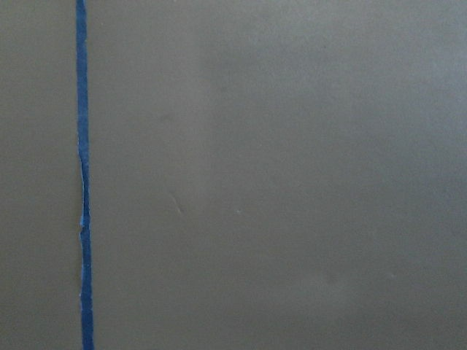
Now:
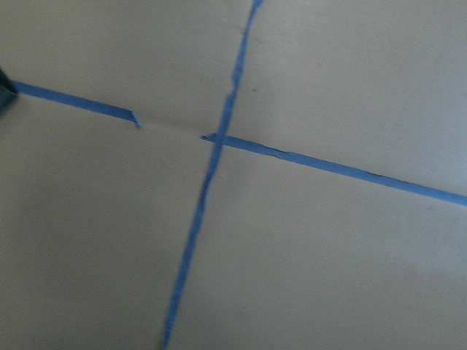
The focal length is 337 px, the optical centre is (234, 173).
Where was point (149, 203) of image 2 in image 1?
[28, 24]
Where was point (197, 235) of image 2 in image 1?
[86, 37]
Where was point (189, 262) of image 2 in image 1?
[86, 71]
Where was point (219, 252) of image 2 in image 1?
[116, 46]
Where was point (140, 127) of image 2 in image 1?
out of view
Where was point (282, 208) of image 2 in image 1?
out of view
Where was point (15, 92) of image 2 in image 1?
out of view
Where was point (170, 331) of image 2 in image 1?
[87, 161]
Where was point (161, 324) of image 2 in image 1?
[76, 156]
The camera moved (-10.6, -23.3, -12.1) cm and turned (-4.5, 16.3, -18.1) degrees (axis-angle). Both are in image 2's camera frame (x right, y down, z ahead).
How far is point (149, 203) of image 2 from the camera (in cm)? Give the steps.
In image 1: (28, 24)
Lens distortion: small
Without the rotation = (28, 24) rotated by (4.5, -16.3, 18.1) degrees = (-65, -143)
Shift in y = -143 − 203 = -346 px
Pixels from centre = -143 − 173 = -316 px
Depth = (focal length × move down − pixels from centre × move ahead) ÷ shift = (337 × (-23.3) − (-316) × (-12.1)) ÷ (-346) = (-7852.1 − 3823.6) ÷ (-346) = -11675.7 ÷ (-346) = 33.7 cm
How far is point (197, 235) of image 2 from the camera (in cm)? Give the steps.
In image 1: (86, 37)
Lens distortion: small
Without the rotation = (86, 37) rotated by (4.5, -16.3, 18.1) degrees = (13, -88)
Shift in y = -88 − 235 = -323 px
Pixels from centre = -88 − 173 = -261 px
Depth = (focal length × move down − pixels from centre × move ahead) ÷ shift = (337 × (-23.3) − (-261) × (-12.1)) ÷ (-323) = (-7852.1 − 3158.1) ÷ (-323) = -11010.2 ÷ (-323) = 34.1 cm
